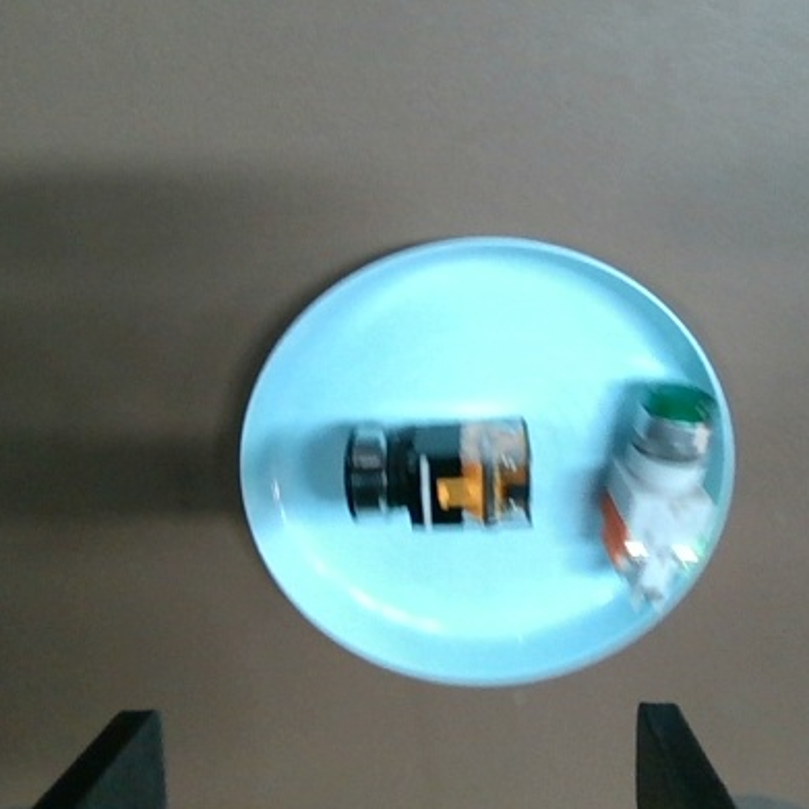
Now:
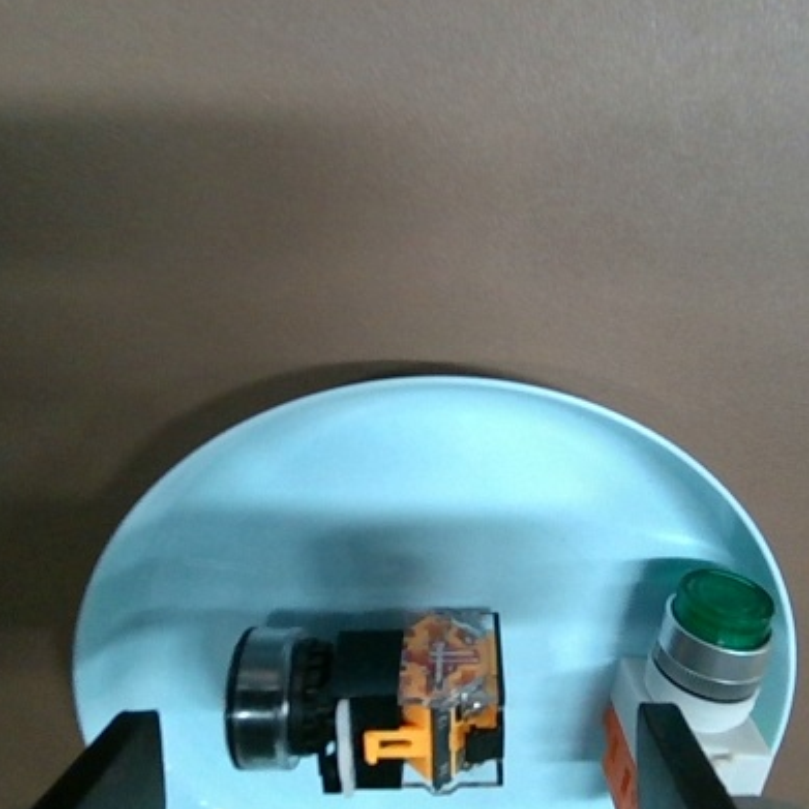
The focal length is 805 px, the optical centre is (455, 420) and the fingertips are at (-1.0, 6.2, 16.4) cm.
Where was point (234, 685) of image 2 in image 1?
[350, 465]
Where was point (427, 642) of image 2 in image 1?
[477, 435]
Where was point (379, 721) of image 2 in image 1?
[448, 470]
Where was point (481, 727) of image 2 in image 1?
[516, 484]
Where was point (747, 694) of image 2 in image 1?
[696, 459]
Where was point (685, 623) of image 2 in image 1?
[653, 414]
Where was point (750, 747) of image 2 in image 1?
[699, 500]
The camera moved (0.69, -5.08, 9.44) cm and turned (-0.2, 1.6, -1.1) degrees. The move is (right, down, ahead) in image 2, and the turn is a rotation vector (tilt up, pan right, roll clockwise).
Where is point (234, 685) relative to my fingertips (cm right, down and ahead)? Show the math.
Same point in image 1: (350, 465)
Lens distortion: small
Corrected for the turn = (350, 465) rotated by (0.2, -1.6, 1.1) degrees = (326, 460)
Shift in y = 460 - 685 = -225 px
Pixels from centre = 460 - 420 = 40 px
Depth = (focal length · move down - pixels from centre · move ahead) / shift = (805 · (-5.08) - 40 · 9.44) / (-225) = (-4089.4 - 377.6) / (-225) = -4467 / (-225) = 19.9 cm
Right of the camera = (x - centre x) · depth / focal length = (234 - 455) · 19.9 / 805 = -5.5 cm
Down from the camera = (y - centre y) · depth / focal length = (685 - 420) · 19.9 / 805 = 6.6 cm
From the fingertips = (right, down, depth) - fingertips = (-5.5, 6.6, 19.9) - (-1.0, 6.2, 16.4) = (-4.5, 0.4, 3.5) cm
If I closed now, would that point be between the fingertips? no
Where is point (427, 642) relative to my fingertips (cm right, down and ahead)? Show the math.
Same point in image 1: (477, 435)
Lens distortion: small
Corrected for the turn = (477, 435) rotated by (0.2, -1.6, 1.1) degrees = (454, 432)
Shift in y = 432 - 642 = -210 px
Pixels from centre = 432 - 420 = 12 px
Depth = (focal length · move down - pixels from centre · move ahead) / shift = (805 · (-5.08) - 12 · 9.44) / (-210) = (-4089.4 - 113.28) / (-210) = -4202.68 / (-210) = 20.0 cm
Right of the camera = (x - centre x) · depth / focal length = (427 - 455) · 20.0 / 805 = -0.7 cm
Down from the camera = (y - centre y) · depth / focal length = (642 - 420) · 20.0 / 805 = 5.5 cm
From the fingertips = (right, down, depth) - fingertips = (-0.7, 5.5, 20.0) - (-1.0, 6.2, 16.4) = (0.3, -0.7, 3.6) cm
If I closed now, would that point be between the fingertips? no
